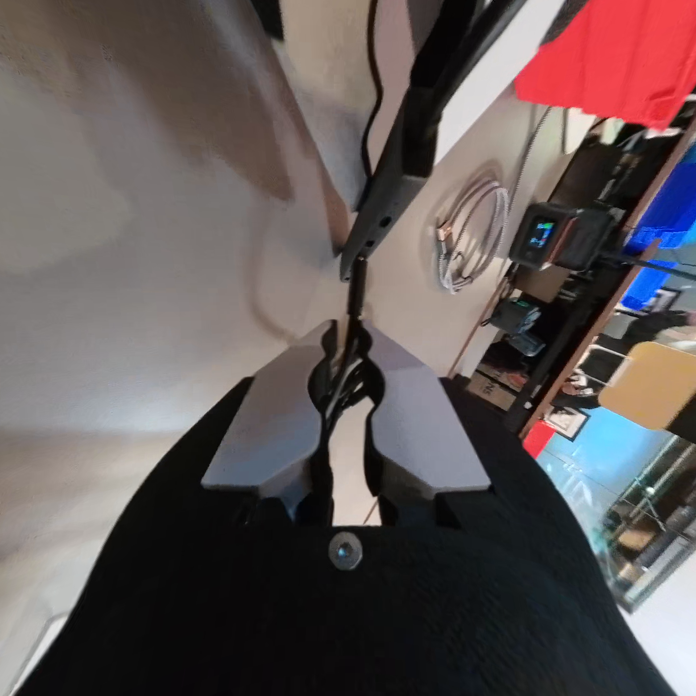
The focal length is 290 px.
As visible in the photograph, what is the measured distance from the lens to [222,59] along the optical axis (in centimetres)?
10.1

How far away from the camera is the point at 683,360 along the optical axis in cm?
118.7

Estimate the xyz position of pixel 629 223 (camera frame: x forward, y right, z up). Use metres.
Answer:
(1.277, 1.230, 0.543)

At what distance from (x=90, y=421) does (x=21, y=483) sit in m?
0.032

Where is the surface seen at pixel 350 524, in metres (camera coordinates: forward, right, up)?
(0.521, 0.004, -0.315)

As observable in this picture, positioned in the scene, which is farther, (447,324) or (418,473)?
(447,324)

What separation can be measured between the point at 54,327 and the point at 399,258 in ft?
0.672

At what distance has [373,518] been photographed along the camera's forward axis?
2.093 feet

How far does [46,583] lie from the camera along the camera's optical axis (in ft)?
0.487

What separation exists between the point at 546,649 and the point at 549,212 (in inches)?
17.53

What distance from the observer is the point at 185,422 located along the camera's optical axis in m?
0.163

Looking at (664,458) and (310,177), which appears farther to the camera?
(664,458)

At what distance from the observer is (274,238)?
147mm

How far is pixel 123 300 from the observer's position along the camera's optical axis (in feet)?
0.374

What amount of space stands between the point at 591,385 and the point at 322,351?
177.6 centimetres

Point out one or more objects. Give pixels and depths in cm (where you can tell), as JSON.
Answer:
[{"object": "hub", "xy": [380, 211], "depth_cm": 8.7}, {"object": "coiled grey braided cable", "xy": [474, 241]}, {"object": "small lit screen", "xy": [542, 237], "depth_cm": 37.7}, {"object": "plug", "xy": [356, 286], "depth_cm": 12.7}]

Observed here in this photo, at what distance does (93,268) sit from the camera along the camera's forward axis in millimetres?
103

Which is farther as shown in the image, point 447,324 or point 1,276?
point 447,324
